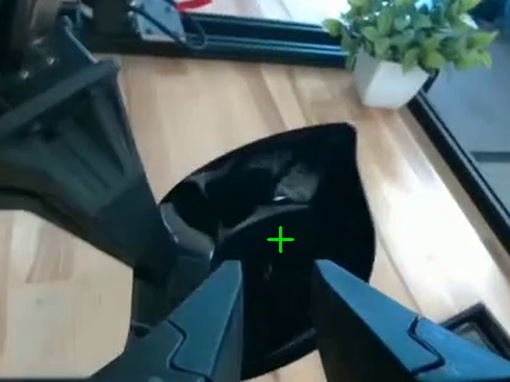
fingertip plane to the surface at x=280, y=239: 0.055 m
